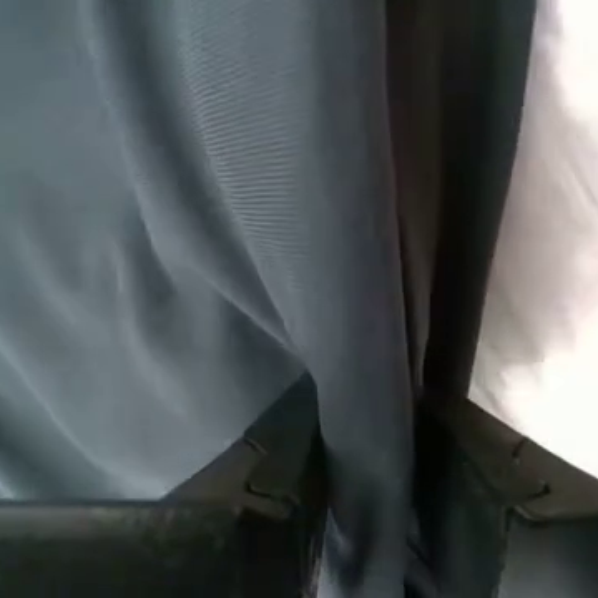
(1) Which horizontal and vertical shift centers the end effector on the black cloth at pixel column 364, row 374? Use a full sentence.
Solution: To center the black cloth at pixel column 364, row 374 on the tool axis, the gripper moves 0.2 centimeters left and 1.5 centimeters up.
